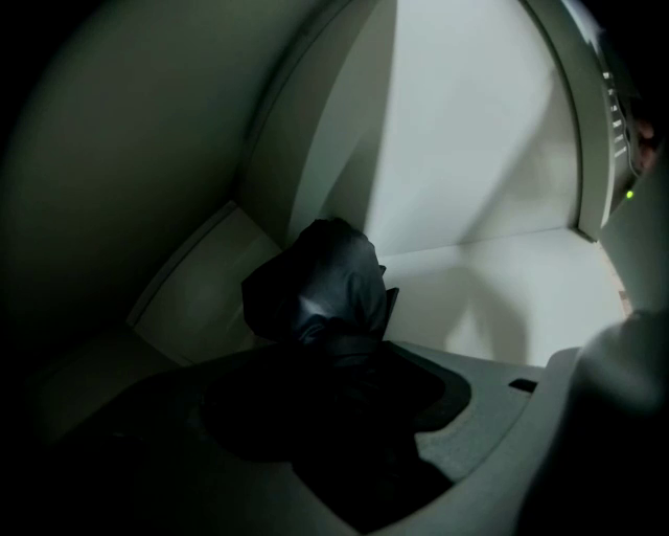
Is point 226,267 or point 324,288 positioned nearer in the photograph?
point 324,288

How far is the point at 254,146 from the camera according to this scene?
0.143 meters

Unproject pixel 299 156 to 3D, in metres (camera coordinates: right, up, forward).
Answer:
(-0.035, 0.108, 0.134)

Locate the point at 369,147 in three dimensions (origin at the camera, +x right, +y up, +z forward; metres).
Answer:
(0.026, 0.091, 0.101)

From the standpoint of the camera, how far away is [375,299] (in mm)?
111

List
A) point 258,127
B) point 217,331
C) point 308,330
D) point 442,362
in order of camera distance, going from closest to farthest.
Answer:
point 442,362, point 308,330, point 258,127, point 217,331

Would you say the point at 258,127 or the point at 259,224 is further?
the point at 259,224

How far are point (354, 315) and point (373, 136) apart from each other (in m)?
0.128

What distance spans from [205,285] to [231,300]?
5.2cm

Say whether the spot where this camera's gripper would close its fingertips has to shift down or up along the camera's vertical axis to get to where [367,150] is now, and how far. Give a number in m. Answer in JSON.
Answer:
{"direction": "up", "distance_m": 0.143}

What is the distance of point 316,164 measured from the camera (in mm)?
134

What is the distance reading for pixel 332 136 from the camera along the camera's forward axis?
0.347ft

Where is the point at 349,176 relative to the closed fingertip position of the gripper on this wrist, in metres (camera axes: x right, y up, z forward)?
(0.004, 0.134, 0.019)

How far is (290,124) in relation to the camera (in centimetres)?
11.0

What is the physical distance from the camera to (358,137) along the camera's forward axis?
9.9cm

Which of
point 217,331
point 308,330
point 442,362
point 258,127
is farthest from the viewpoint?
point 217,331

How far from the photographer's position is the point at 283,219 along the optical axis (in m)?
0.227

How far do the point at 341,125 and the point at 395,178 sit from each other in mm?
60

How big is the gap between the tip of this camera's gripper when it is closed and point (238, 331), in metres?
0.228

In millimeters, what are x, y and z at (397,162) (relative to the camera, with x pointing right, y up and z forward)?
(47, 80, 103)

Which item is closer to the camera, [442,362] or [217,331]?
[442,362]

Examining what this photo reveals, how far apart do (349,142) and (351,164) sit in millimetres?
18

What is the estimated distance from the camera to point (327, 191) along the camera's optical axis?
15.2cm

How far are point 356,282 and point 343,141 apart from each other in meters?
0.110

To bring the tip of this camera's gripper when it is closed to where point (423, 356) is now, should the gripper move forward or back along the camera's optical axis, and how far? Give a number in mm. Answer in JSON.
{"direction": "back", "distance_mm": 35}

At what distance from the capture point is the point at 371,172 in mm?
116

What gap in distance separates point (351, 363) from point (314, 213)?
6.45 inches
